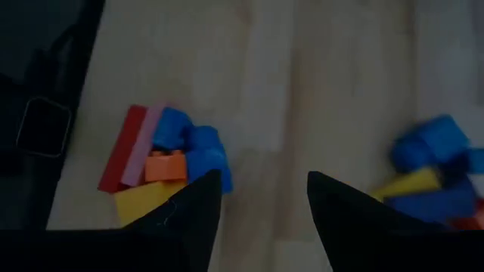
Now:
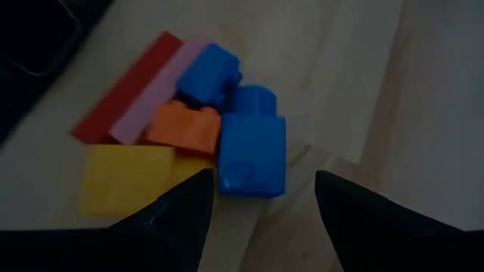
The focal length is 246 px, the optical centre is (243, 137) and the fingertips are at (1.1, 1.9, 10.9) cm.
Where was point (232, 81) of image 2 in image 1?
[186, 128]
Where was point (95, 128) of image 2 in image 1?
[112, 181]
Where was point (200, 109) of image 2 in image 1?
[171, 152]
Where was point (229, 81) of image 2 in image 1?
[184, 129]
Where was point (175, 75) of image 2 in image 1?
[149, 134]
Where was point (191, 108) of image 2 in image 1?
[165, 154]
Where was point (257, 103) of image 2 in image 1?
[205, 139]
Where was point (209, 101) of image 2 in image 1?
[174, 146]
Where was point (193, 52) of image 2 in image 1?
[156, 115]
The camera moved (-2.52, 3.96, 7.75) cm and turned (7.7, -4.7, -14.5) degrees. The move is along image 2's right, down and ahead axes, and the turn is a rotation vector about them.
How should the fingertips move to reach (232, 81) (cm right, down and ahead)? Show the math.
Same point in image 1: (186, 128)
Lens distortion: small
With the camera's turn undone = (186, 128) rotated by (-7.7, 4.7, 14.5) degrees = (207, 149)
Disparity in y = 149 - 81 = 68 px
Pixels from centre = 149 - 137 = 12 px
Depth = (focal length * move down - pixels from centre * move ahead) / disparity = (246 * 3.96 - 12 * 7.75) / 68 = (974.16 - 93) / 68 = 881.16 / 68 = 13.0 cm
Right of the camera = (x - centre x) * depth / focal length = (232 - 243) * 13.0 / 246 = -0.6 cm
Down from the camera = (y - centre y) * depth / focal length = (81 - 137) * 13.0 / 246 = -3.0 cm
From the fingertips = (right, down, depth) - fingertips = (-0.6, -3.0, 13.0) - (1.1, 1.9, 10.9) = (-1.7, -4.9, 2.1) cm
Would closing now pinch that exact spot? no
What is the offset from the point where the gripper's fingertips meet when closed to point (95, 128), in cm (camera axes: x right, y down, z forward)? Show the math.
Same point in image 1: (112, 181)
Lens distortion: small
With the camera's turn undone = (112, 181) rotated by (-7.7, 4.7, 14.5) degrees = (123, 182)
Disparity in y = 182 - 128 = 54 px
Pixels from centre = 182 - 137 = 45 px
Depth = (focal length * move down - pixels from centre * move ahead) / disparity = (246 * 3.96 - 45 * 7.75) / 54 = (974.16 - 348.75) / 54 = 625.41 / 54 = 11.6 cm
Right of the camera = (x - centre x) * depth / focal length = (95 - 243) * 11.6 / 246 = -7.0 cm
Down from the camera = (y - centre y) * depth / focal length = (128 - 137) * 11.6 / 246 = -0.4 cm
From the fingertips = (right, down, depth) - fingertips = (-7.0, -0.4, 11.6) - (1.1, 1.9, 10.9) = (-8.1, -2.3, 0.7) cm
Would closing now pinch that exact spot? no
